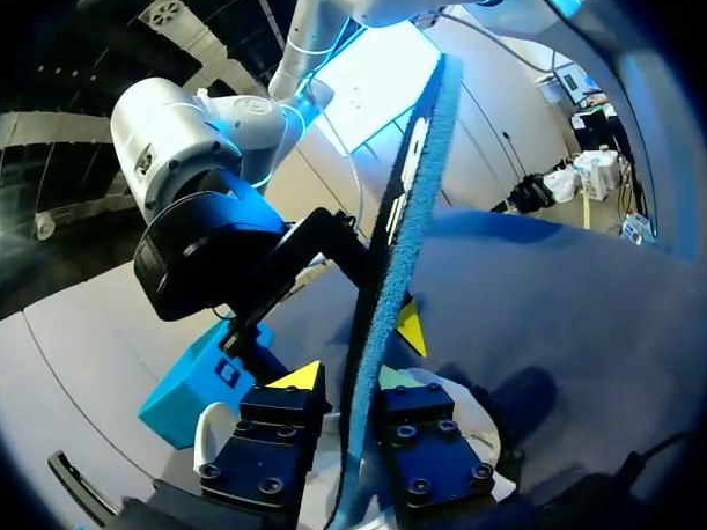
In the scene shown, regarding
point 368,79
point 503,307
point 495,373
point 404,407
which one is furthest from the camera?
point 368,79

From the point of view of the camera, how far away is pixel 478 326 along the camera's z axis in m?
0.25

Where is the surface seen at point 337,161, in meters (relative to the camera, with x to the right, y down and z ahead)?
(-0.135, -0.889, 1.967)

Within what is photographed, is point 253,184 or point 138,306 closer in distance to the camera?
point 253,184

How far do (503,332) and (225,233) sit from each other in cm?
26.0

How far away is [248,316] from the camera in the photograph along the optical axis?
0.16 m

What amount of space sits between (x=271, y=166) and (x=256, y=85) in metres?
4.78

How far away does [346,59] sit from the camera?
3.933 feet

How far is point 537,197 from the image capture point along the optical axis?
1607mm

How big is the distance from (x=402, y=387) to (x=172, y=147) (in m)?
0.20

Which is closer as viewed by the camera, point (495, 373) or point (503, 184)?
point (495, 373)

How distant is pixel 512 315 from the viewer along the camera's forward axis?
0.739 feet

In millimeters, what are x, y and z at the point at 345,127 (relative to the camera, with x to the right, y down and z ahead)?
(-52, -972, 1542)

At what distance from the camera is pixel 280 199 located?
6.905ft

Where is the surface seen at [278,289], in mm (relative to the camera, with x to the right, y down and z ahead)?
(-48, 16, 151)

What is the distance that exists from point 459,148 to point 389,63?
3.361ft

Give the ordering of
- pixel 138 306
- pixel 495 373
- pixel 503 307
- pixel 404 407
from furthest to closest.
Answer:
pixel 138 306 → pixel 503 307 → pixel 495 373 → pixel 404 407

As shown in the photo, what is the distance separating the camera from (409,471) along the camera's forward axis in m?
0.05

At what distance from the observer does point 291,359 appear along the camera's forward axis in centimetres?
48.2

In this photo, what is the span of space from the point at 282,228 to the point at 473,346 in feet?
0.73

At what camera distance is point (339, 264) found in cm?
14.8

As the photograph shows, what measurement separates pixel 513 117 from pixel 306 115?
2.29 meters
